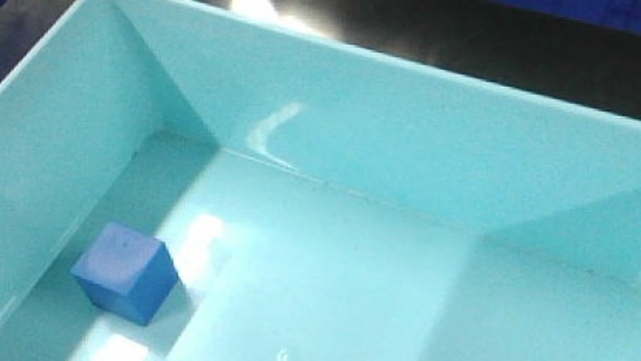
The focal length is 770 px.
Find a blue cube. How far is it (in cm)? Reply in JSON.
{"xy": [124, 271], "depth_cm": 37.4}
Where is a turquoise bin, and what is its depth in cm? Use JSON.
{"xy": [411, 244], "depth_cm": 41.6}
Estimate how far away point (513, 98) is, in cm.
33.6
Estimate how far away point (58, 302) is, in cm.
40.8
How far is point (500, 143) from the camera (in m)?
0.358
